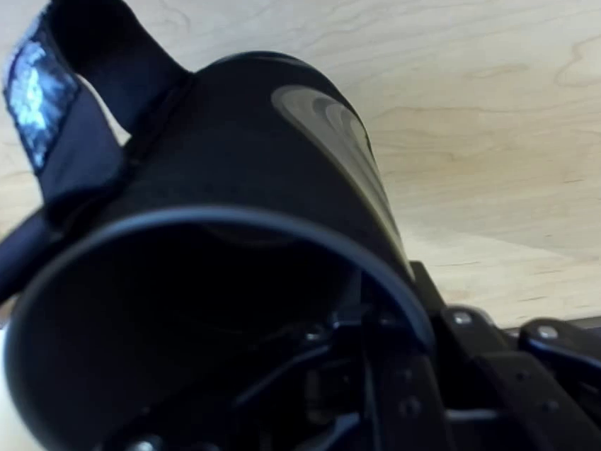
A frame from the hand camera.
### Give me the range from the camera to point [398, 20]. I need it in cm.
~29.5cm

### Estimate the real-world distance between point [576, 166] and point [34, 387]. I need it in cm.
~33.6cm

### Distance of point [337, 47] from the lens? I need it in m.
~0.303m

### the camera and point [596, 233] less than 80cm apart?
Yes

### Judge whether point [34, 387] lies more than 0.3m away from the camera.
No

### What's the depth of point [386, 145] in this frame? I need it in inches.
~13.2in

